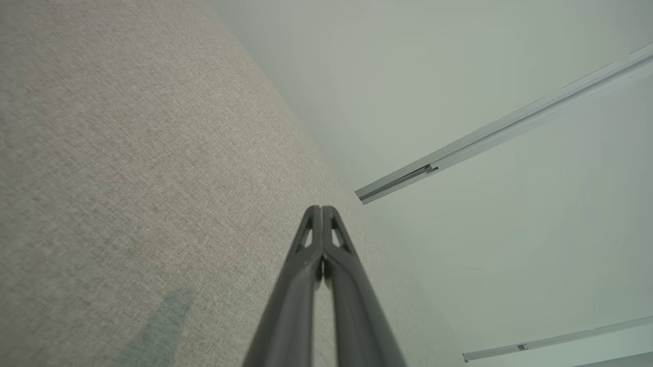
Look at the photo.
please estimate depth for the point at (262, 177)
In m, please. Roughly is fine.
0.24
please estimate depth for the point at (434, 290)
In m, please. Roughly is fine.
0.98
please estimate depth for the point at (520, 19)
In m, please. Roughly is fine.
0.54
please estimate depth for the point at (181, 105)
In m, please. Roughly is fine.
0.21
